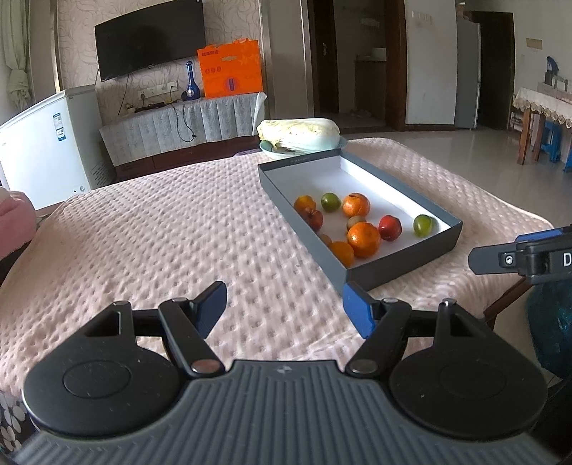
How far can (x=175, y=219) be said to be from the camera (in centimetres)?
41.7

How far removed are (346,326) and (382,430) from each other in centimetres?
20.1

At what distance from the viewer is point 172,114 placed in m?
1.603

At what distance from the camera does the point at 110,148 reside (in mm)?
1602

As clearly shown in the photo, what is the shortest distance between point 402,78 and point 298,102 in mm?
1133

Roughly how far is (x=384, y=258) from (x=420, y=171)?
357 mm

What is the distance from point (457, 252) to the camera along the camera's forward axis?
0.941 ft

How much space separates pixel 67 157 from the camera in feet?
4.345

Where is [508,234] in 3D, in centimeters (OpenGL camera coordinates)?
(33.0, -1.6, -29.1)

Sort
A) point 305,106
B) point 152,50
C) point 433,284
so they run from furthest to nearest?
point 305,106
point 152,50
point 433,284

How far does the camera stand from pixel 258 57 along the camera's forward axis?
4.934ft

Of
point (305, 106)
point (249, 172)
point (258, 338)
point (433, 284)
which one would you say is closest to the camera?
point (258, 338)

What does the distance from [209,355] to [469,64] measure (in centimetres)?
363.2

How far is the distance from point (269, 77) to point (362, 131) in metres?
1.162

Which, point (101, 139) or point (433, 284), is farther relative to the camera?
point (101, 139)

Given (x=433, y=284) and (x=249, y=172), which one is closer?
(x=433, y=284)

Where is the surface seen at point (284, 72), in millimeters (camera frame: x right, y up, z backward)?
(-8, 1260, -1972)

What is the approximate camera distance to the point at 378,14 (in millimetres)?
2671

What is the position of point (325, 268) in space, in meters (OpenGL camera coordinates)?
(0.043, -0.047, -0.279)

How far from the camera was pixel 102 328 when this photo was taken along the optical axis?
0.072 metres

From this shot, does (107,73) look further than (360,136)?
No

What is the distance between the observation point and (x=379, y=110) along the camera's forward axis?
292.3 centimetres

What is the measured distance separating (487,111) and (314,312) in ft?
13.743
